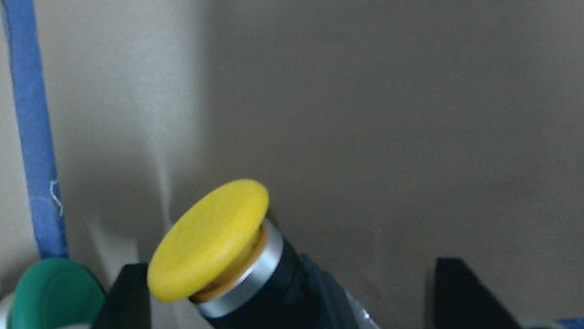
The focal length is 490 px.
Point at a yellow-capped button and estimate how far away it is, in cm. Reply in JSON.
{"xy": [206, 247], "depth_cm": 11.9}
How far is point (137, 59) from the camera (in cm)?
14.8
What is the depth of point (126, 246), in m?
0.157
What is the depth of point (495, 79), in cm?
14.8
